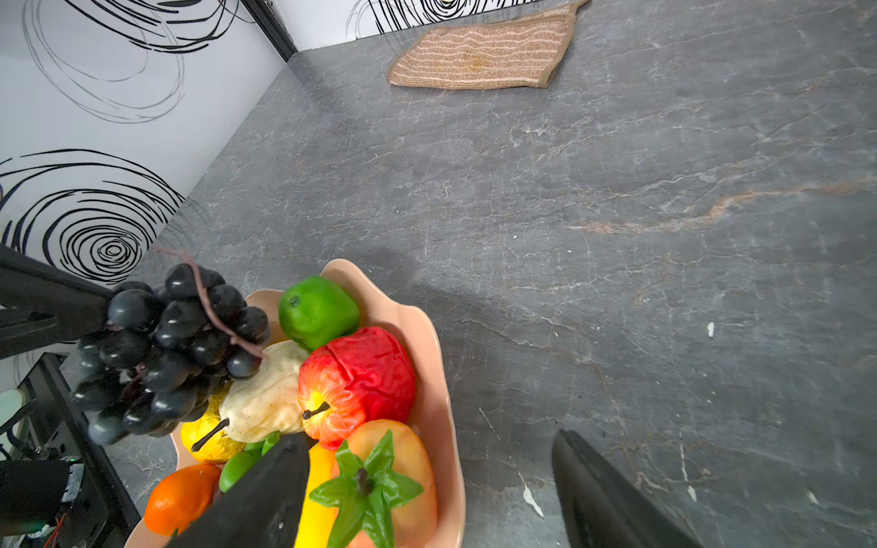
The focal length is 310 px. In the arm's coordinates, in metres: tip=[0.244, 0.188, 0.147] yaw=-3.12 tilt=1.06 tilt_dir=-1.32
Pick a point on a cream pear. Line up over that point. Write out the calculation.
Cream pear: pixel (265, 394)
Where the gripper would land: (505, 459)
Offset right in the picture ~ -0.137 m
Offset up in the picture ~ 0.035 m
Picture right, in the arm's axes = (cos(yaw), sin(yaw)) = (cos(-3.12), sin(-3.12)) = (-1.000, -0.022)
Picture up, in the arm's axes = (-sin(yaw), cos(yaw)) = (0.022, -1.000)
Move = offset right * picture right + offset up * picture up = -0.137 * (-1.000, -0.022) + 0.035 * (0.022, -1.000) = (0.138, -0.032) m
Target = tip + move = (0.244, 0.188) + (0.138, -0.032) = (0.382, 0.156) m
Length of the move = sqrt(0.138**2 + (-0.032)**2) = 0.142 m
Lined up already (within 0.02 m)? 0.142 >= 0.02, so no
